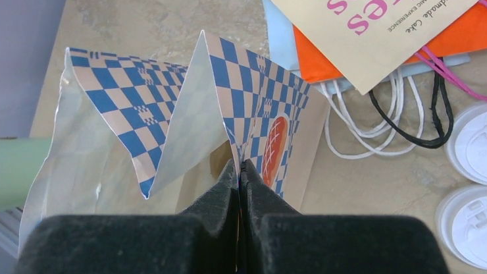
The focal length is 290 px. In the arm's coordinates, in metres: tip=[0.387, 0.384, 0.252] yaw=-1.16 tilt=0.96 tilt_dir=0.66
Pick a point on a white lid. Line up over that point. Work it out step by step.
White lid: pixel (480, 147)
Where the gripper would land: (303, 150)
Gap right in the image ≈ 0.183 m
Gap up in the image ≈ 0.004 m
Image right, in the arm's axes = (cos(yaw), sin(yaw)) = (cos(-1.16), sin(-1.16)) = (0.399, -0.917)
Image up, in the arm's axes = (-sin(yaw), cos(yaw)) = (0.917, 0.399)
Move = gap right · image right + gap up · image up = 0.183 · (0.399, -0.917) + 0.004 · (0.917, 0.399) = (0.077, -0.166) m
Target = tip + move = (0.387, 0.384) + (0.077, -0.166) = (0.464, 0.218) m
Length of the move = √(0.077² + (-0.166)²) = 0.183 m
Already lined up (within 0.02 m)? 0.183 ≥ 0.02, so no
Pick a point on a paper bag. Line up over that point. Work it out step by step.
Paper bag: pixel (360, 19)
Where the gripper would land: (303, 150)
Gap right in the image ≈ 0.071 m
Gap up in the image ≈ 0.148 m
Image right, in the arm's axes = (cos(yaw), sin(yaw)) = (cos(-1.16), sin(-1.16)) = (0.399, -0.917)
Image up, in the arm's axes = (-sin(yaw), cos(yaw)) = (0.917, 0.399)
Move = gap right · image right + gap up · image up = 0.071 · (0.399, -0.917) + 0.148 · (0.917, 0.399) = (0.164, -0.006) m
Target = tip + move = (0.387, 0.384) + (0.164, -0.006) = (0.551, 0.378) m
Length of the move = √(0.164² + (-0.006)²) = 0.164 m
Already lined up (within 0.02 m)? 0.164 ≥ 0.02, so no
